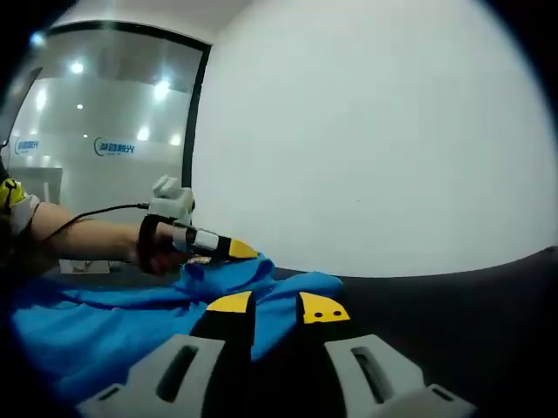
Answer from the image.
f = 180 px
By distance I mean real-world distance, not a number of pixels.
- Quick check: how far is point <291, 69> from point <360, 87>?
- 25.3 cm
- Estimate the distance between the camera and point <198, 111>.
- 91.2 cm
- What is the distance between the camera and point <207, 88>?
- 85.6 cm
